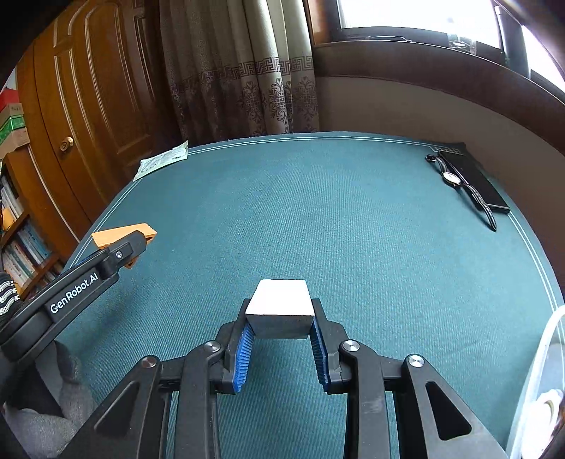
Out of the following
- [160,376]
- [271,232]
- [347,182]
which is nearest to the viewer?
[160,376]

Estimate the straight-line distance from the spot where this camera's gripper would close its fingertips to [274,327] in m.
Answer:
0.032

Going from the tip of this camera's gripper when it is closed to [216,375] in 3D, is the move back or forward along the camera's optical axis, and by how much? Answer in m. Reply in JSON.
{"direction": "back", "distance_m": 0.063}

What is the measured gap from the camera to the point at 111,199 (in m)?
0.791

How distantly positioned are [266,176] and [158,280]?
0.666ft

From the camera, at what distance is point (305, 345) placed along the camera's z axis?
0.143 meters

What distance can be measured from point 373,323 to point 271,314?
0.309ft

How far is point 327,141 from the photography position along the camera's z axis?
0.371 meters

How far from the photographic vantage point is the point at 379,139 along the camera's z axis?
361 millimetres

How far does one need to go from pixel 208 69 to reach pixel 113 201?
21.78 inches

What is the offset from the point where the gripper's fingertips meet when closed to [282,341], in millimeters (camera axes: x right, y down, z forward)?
(-2, 31, 18)

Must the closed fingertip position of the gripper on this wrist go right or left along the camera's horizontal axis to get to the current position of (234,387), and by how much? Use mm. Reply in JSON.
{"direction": "left", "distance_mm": 19}

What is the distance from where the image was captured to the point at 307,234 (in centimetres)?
21.6

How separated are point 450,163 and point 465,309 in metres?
0.274

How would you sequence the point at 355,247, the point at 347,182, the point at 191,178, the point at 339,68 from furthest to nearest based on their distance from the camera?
the point at 339,68
the point at 191,178
the point at 347,182
the point at 355,247

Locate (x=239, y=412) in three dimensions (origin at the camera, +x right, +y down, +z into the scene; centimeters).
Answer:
(-3.0, 11.1, 11.4)

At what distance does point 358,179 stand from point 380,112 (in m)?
0.351

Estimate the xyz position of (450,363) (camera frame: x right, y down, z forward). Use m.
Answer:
(0.124, 0.085, 0.108)

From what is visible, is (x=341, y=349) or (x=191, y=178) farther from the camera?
(x=191, y=178)

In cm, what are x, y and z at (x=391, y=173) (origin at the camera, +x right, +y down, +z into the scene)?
(15.6, -10.9, 27.5)

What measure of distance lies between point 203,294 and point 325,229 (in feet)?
0.436

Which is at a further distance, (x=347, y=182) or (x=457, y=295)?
(x=347, y=182)

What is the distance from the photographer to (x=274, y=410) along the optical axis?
11.3cm

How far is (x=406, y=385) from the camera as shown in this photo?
0.191ft

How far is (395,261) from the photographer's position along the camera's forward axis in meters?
0.179

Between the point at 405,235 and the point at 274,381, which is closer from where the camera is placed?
the point at 274,381

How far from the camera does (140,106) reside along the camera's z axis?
0.675 m
